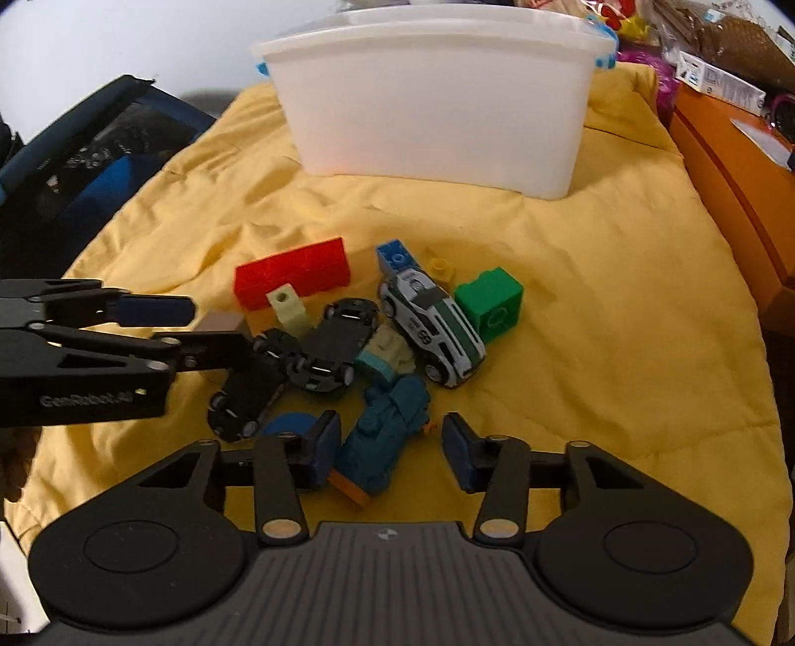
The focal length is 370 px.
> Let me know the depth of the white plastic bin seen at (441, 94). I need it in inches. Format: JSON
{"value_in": 8.4}
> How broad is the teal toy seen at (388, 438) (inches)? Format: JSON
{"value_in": 0.9}
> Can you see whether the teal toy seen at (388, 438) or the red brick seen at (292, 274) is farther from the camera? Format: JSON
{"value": "red brick"}
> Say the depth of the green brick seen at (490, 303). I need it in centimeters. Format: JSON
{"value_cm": 17.3}
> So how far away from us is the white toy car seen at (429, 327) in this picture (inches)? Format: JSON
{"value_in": 6.6}
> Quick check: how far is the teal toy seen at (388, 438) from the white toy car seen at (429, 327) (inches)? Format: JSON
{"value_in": 2.1}
